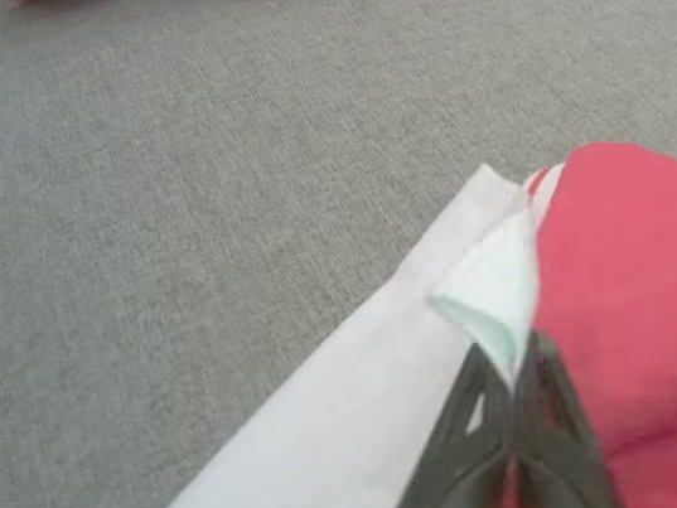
> Which is closer to the camera if you compare the spot at pixel x=286, y=465 and the spot at pixel x=213, y=48?
[A] the spot at pixel x=286, y=465
[B] the spot at pixel x=213, y=48
[A] the spot at pixel x=286, y=465
> Which is closer to the camera if you compare the spot at pixel x=53, y=209 and the spot at pixel x=139, y=434?
[A] the spot at pixel x=139, y=434
[B] the spot at pixel x=53, y=209
[A] the spot at pixel x=139, y=434
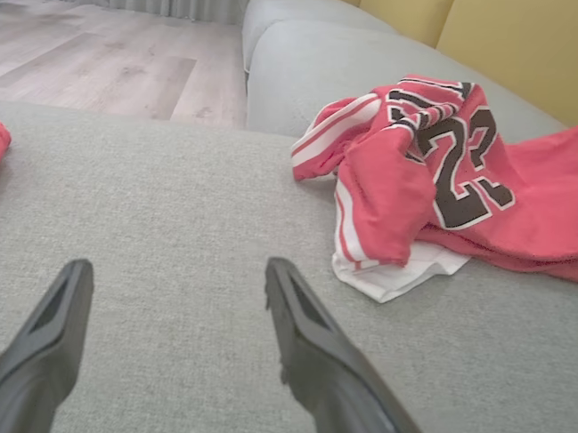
> Which is closer to the camera if you compare the spot at pixel x=71, y=50 and the spot at pixel x=366, y=241?
[A] the spot at pixel x=71, y=50
[B] the spot at pixel x=366, y=241
[B] the spot at pixel x=366, y=241
> Which is closer to the camera if you compare the spot at pixel x=179, y=111 and the spot at pixel x=369, y=44?
[A] the spot at pixel x=179, y=111
[B] the spot at pixel x=369, y=44
[B] the spot at pixel x=369, y=44
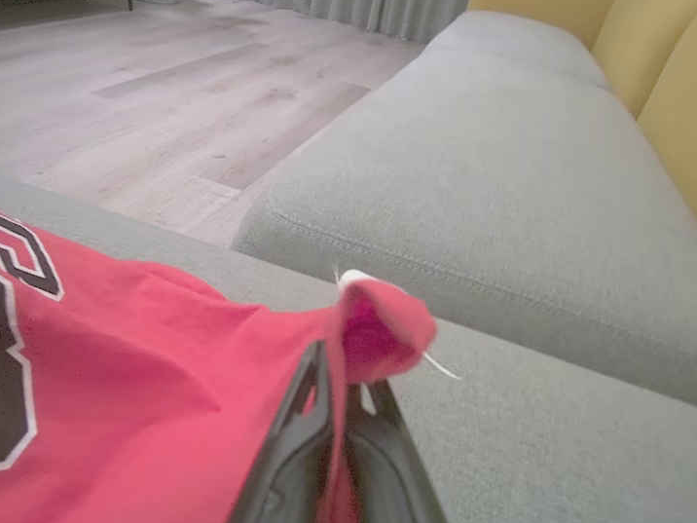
> Which is closer to the camera if you compare the spot at pixel x=263, y=24 and the spot at pixel x=429, y=133?
[A] the spot at pixel x=429, y=133
[B] the spot at pixel x=263, y=24
[A] the spot at pixel x=429, y=133
> Which is closer to the camera if you compare the spot at pixel x=542, y=392 and the spot at pixel x=568, y=120?
[A] the spot at pixel x=568, y=120
[B] the spot at pixel x=542, y=392
[B] the spot at pixel x=542, y=392
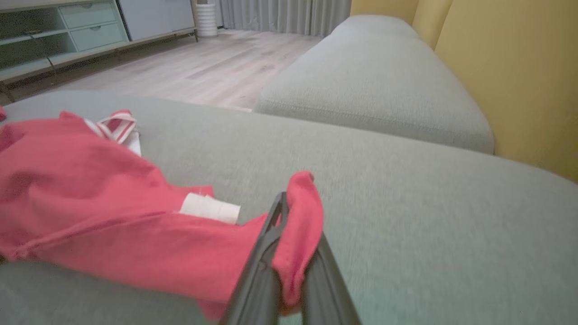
> Which is closer to the camera if you compare the spot at pixel x=533, y=195 and the spot at pixel x=496, y=223?
[A] the spot at pixel x=533, y=195
[B] the spot at pixel x=496, y=223
[B] the spot at pixel x=496, y=223
> Which is closer to the camera if you compare the spot at pixel x=463, y=264 and the spot at pixel x=430, y=82?
[A] the spot at pixel x=430, y=82
[B] the spot at pixel x=463, y=264
[B] the spot at pixel x=463, y=264
